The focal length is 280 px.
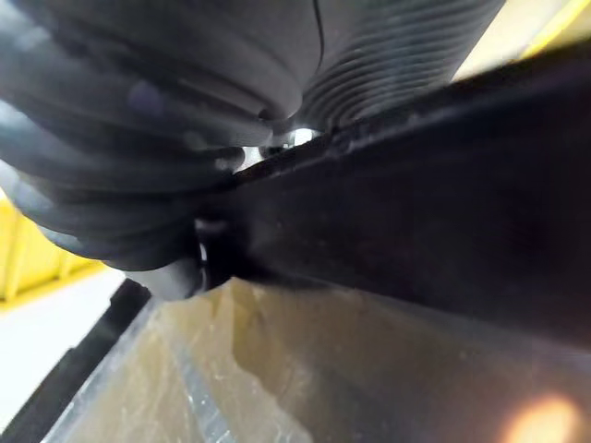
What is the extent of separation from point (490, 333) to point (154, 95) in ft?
0.230

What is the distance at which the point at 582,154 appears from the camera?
2.2cm

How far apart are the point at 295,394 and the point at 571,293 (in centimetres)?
5.9

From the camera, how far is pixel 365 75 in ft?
0.247

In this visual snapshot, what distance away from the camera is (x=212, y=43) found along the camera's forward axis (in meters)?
0.045

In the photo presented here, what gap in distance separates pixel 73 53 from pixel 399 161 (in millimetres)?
49

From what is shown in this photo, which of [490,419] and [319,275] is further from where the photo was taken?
[319,275]

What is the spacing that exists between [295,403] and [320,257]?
37 mm

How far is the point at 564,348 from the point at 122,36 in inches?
2.97

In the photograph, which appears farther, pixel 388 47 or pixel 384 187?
pixel 388 47

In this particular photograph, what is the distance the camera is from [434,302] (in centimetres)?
5.8

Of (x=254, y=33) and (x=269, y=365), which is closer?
(x=254, y=33)

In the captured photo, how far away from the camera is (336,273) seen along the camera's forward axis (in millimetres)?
63

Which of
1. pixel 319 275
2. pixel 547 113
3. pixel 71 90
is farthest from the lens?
pixel 319 275

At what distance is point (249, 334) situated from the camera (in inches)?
3.29

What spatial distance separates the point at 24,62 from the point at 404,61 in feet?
0.265

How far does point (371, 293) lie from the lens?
2.59 inches

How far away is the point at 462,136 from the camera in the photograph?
0.094ft

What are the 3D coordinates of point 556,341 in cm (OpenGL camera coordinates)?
(3.7, -1.5, -3.8)

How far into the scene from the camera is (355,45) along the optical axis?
63 millimetres

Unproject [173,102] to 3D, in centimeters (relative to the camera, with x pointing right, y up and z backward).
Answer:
(-2.0, 2.3, -5.0)

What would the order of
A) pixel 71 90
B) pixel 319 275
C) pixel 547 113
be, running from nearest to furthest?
pixel 547 113 → pixel 71 90 → pixel 319 275

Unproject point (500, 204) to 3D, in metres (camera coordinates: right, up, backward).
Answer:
(0.020, 0.003, -0.027)
